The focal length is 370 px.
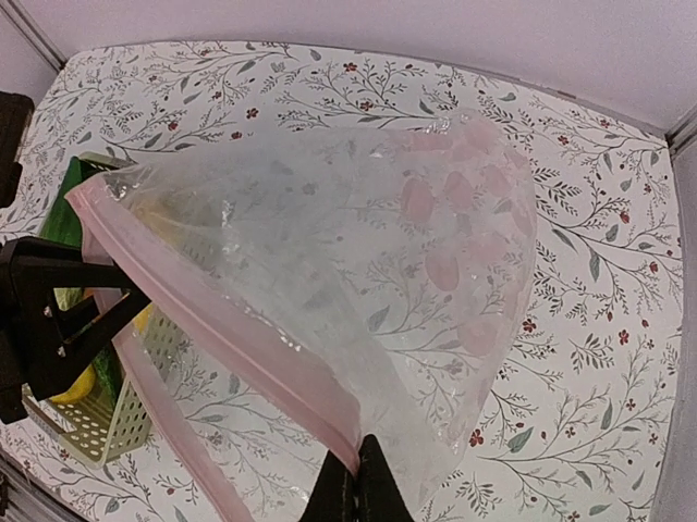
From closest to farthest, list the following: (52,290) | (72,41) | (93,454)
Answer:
(52,290), (93,454), (72,41)

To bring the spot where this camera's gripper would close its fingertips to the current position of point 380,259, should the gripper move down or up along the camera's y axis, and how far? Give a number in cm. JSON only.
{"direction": "up", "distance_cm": 5.2}

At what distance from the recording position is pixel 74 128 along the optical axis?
0.470 metres

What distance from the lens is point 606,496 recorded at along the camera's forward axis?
286 mm

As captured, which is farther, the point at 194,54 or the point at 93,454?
the point at 194,54

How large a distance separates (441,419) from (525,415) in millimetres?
93

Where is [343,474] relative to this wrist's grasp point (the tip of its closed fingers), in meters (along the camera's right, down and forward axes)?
(-0.003, -0.005, -0.022)

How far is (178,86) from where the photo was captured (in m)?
0.471

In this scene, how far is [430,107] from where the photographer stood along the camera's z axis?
43.1 centimetres

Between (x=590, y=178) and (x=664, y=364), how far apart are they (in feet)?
0.822

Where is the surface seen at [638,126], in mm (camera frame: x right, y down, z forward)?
(437, -201, 420)

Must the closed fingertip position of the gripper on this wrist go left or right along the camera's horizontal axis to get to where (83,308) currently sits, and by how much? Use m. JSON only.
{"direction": "left", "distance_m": 0.158}

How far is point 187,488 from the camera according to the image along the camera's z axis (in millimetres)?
317

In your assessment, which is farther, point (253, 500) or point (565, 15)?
point (565, 15)

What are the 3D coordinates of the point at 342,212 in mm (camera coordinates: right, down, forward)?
(-8, -49, 391)

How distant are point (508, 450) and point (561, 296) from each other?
0.564 feet

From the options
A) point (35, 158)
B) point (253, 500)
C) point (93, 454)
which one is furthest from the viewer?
point (35, 158)

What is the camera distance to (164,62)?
49.2 centimetres

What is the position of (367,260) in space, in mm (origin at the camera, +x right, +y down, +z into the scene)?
(17, 2, 373)

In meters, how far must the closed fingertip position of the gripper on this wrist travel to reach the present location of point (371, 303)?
0.265

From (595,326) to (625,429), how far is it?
0.420 ft

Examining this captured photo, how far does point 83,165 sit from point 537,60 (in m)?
0.577

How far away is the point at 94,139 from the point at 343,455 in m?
0.591

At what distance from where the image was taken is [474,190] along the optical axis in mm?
389

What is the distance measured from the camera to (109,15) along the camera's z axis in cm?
45.4

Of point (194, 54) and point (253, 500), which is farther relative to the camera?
point (194, 54)

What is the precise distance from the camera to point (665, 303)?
1.121 feet
